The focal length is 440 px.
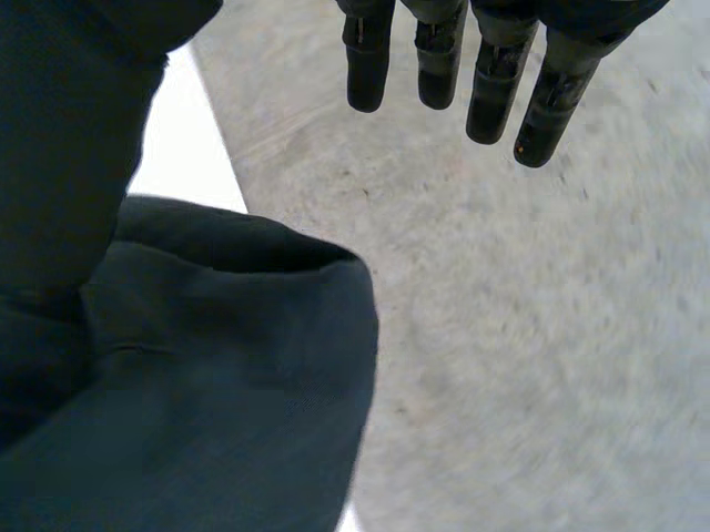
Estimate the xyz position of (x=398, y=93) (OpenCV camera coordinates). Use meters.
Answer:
(0.062, -0.222, 0.573)

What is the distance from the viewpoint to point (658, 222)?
1.574 feet

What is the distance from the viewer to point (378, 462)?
55.5 cm

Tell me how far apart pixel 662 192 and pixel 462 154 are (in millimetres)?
225

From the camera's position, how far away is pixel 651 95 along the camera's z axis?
0.488 m

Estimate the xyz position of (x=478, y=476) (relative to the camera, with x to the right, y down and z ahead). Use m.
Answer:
(0.153, 0.256, 0.520)

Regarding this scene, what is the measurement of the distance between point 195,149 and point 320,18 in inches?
10.19

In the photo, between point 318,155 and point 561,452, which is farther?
point 318,155

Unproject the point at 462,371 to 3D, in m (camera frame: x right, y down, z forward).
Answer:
(0.135, 0.134, 0.532)

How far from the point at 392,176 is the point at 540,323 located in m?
0.256

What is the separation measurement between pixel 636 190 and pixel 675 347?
17.7 centimetres

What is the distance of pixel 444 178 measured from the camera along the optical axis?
1.806 ft

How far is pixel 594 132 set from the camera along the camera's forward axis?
0.503 metres

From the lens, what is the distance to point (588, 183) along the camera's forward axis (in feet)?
1.648

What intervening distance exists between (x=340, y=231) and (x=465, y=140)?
0.647 feet

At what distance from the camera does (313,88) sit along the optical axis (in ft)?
1.997

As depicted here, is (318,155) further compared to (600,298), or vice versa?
(318,155)

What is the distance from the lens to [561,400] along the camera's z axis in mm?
499

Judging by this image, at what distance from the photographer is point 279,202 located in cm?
61.5

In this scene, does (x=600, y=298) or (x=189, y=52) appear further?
(x=189, y=52)

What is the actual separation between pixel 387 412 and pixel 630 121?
449 mm
